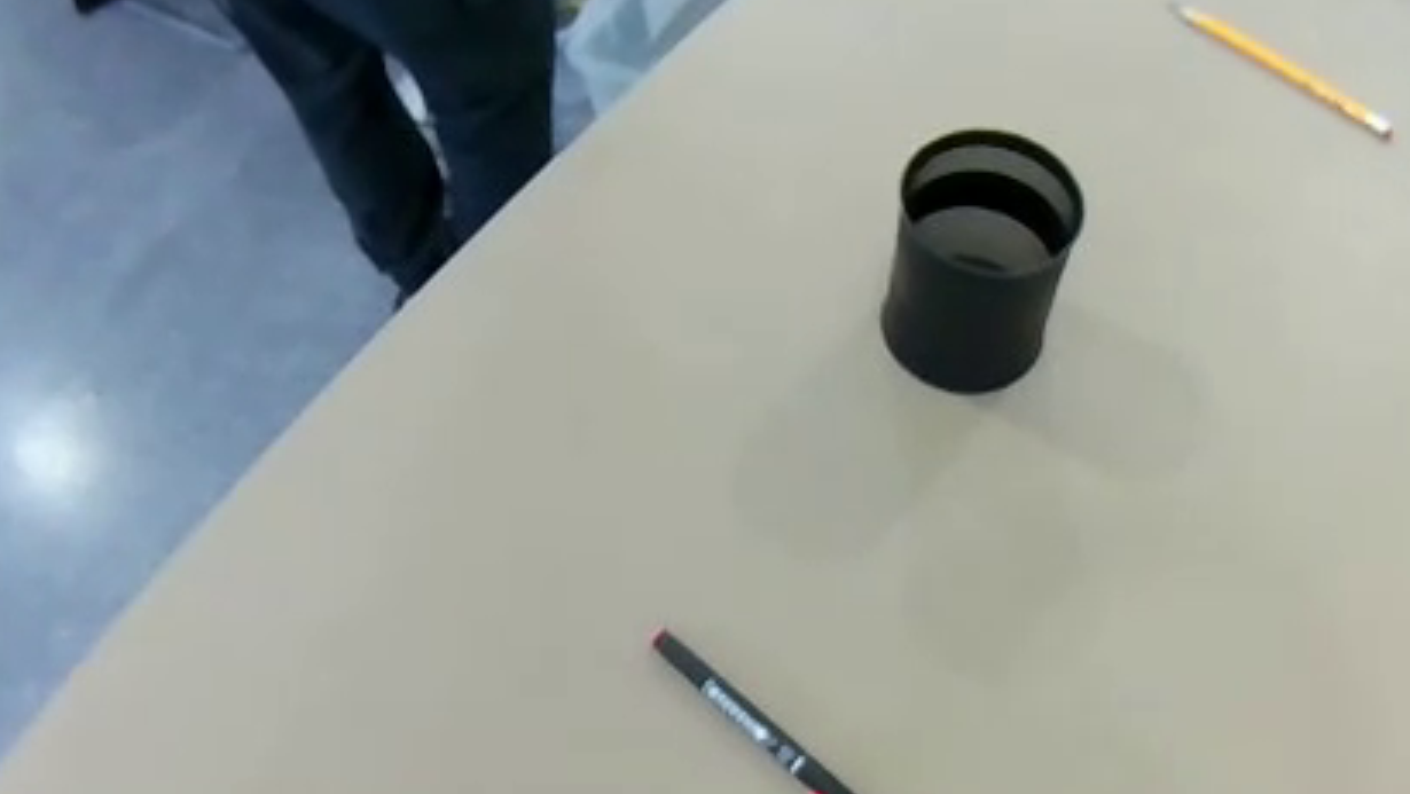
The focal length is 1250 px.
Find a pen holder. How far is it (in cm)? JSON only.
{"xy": [988, 201], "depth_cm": 55.8}
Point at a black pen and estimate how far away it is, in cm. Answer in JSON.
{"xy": [796, 761], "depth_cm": 52.5}
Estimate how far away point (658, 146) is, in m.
0.665
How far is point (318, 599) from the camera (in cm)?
57.5
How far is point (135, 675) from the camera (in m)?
0.567
